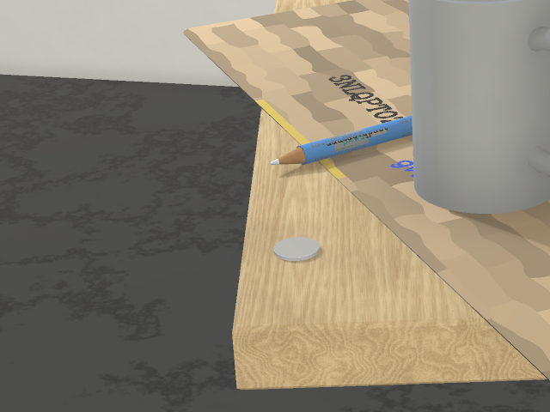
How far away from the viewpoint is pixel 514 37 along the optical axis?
2.204 ft

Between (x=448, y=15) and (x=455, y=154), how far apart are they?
0.064m

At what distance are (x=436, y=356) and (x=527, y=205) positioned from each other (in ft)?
0.368

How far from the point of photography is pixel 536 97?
2.256 ft

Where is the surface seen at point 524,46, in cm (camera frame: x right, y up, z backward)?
(10.7, 6.8, -67.5)

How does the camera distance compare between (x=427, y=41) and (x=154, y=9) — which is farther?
(x=154, y=9)

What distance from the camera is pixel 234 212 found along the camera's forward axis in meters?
2.974

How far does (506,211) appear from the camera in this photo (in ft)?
2.312

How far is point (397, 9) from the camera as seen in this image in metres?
0.987

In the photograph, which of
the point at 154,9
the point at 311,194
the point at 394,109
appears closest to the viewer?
the point at 311,194

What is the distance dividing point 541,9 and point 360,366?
0.174 meters

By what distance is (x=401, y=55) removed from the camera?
90.8 centimetres

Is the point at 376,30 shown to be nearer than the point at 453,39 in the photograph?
No

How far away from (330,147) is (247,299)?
14.6cm

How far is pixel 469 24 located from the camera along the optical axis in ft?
2.198

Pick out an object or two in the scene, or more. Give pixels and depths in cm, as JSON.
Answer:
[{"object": "coin", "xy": [296, 249], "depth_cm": 68.1}]

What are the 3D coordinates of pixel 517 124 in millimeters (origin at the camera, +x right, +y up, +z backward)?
(106, 36, -689)

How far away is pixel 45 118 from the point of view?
137.74 inches
